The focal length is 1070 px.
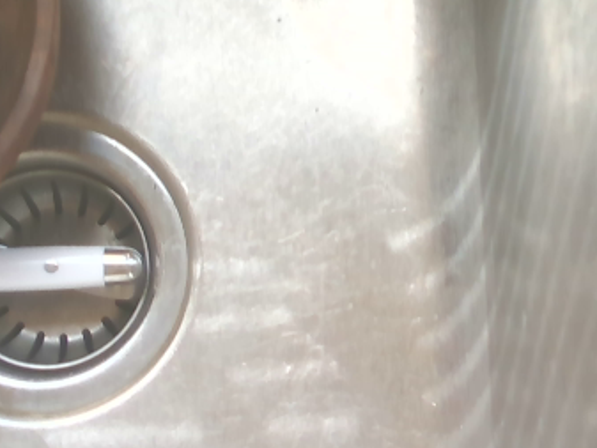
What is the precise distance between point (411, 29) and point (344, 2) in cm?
2.6

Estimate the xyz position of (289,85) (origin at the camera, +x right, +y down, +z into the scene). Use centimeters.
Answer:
(-0.3, -5.0, 39.2)

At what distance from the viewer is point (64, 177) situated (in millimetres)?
394

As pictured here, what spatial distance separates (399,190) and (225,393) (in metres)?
0.096

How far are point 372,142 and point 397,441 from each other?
4.25 inches

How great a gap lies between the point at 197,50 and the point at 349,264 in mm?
96

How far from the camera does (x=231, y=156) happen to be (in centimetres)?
39.0

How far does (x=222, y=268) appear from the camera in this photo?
15.25 inches

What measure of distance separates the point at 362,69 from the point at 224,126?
0.054 m

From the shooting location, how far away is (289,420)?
0.382 m

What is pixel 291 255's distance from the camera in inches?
15.24

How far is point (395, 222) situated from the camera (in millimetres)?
387

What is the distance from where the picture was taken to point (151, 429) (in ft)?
1.256

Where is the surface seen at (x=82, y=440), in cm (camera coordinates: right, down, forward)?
(-7.7, 7.7, 38.3)

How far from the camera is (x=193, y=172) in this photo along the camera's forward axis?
39.0 centimetres

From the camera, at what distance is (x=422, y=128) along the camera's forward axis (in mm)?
388

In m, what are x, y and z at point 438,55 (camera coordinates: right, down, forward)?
(0.051, -0.061, 0.390)

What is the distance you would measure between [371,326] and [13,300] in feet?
0.428
